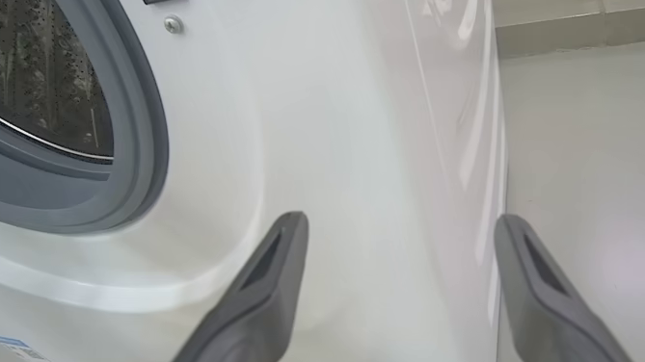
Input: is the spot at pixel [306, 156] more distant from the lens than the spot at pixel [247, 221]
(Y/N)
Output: N.
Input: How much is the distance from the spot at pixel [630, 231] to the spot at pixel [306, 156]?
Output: 0.481 m.
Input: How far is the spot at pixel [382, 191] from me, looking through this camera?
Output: 0.220 m.
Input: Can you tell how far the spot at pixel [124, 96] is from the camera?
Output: 0.256 m.
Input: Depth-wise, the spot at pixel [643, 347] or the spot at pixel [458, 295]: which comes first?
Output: The spot at pixel [458, 295].
